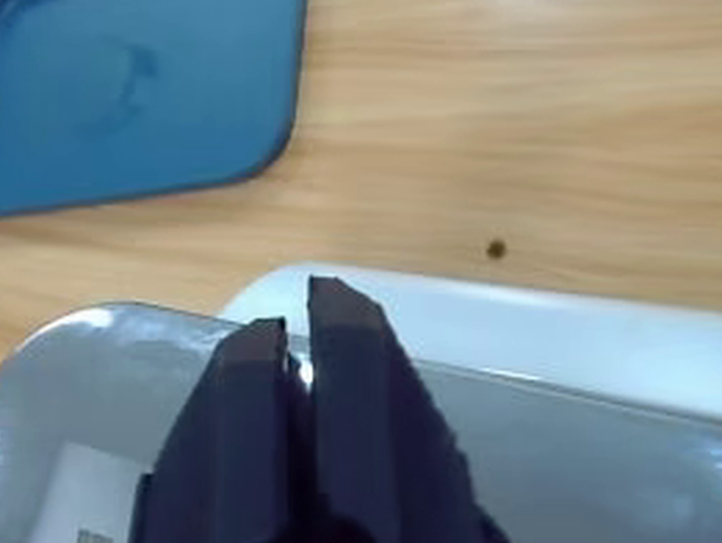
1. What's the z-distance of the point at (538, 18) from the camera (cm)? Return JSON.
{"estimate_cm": 39.6}
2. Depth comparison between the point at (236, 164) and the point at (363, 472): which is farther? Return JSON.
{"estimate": "point at (236, 164)"}
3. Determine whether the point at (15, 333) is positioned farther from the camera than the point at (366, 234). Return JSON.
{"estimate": true}
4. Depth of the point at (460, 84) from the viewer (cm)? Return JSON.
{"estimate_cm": 39.8}
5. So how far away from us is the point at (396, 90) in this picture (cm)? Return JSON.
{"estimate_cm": 41.0}
